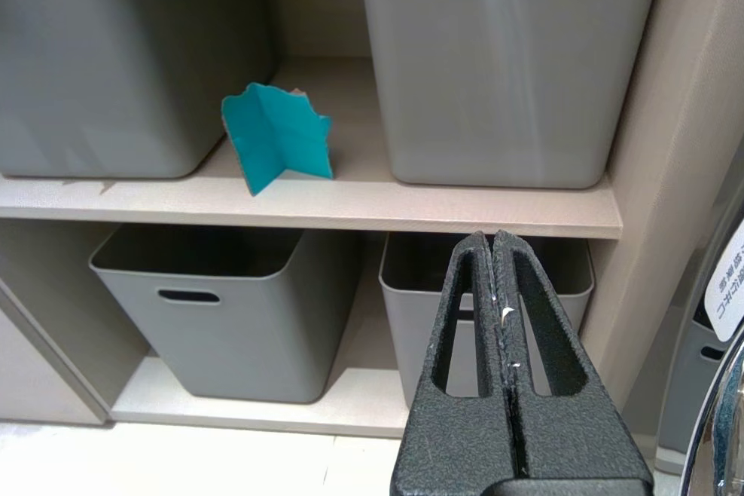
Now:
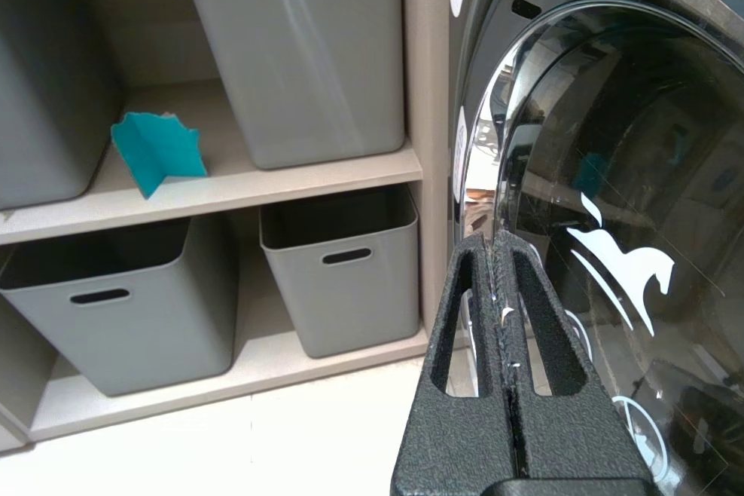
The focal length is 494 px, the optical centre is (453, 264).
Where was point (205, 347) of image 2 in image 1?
[295, 373]
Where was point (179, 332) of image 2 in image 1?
[270, 352]
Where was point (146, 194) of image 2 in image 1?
[254, 189]
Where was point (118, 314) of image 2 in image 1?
[207, 318]
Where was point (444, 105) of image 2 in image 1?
[702, 142]
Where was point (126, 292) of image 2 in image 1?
[216, 298]
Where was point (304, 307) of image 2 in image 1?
[416, 360]
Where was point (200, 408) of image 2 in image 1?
[279, 435]
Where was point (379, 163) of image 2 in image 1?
[559, 204]
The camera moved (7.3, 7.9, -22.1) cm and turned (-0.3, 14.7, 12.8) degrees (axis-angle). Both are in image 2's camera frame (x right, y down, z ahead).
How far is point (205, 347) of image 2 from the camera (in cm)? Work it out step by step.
Same point in image 1: (295, 373)
Lens distortion: small
Corrected for the turn = (295, 373) rotated by (0.3, -14.7, -12.8) degrees = (174, 435)
Disparity in y = 435 - 347 = 88 px
Pixels from centre = 435 - 264 = 171 px
Depth = (focal length * move down - pixels from centre * move ahead) / disparity = (494 * 7.9 - 171 * (-22.1)) / 88 = (3902.6 - (-3779.1)) / 88 = 7681.7 / 88 = 87.3 cm
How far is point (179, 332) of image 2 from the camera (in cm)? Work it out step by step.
Same point in image 1: (270, 352)
Lens distortion: small
Corrected for the turn = (270, 352) rotated by (0.3, -14.7, -12.8) degrees = (137, 420)
Disparity in y = 420 - 332 = 88 px
Pixels from centre = 420 - 264 = 156 px
Depth = (focal length * move down - pixels from centre * move ahead) / disparity = (494 * 7.9 - 156 * (-22.1)) / 88 = (3902.6 - (-3447.6)) / 88 = 7350.2 / 88 = 83.5 cm
